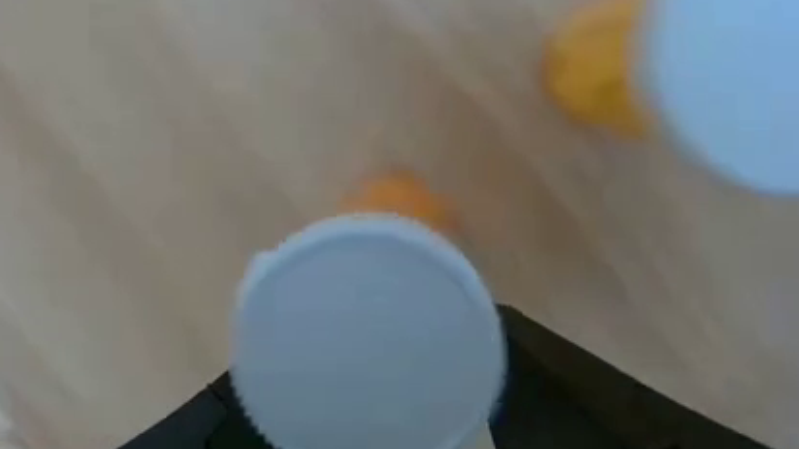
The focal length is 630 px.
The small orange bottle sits 0.052 m from the gripper's fingertips.
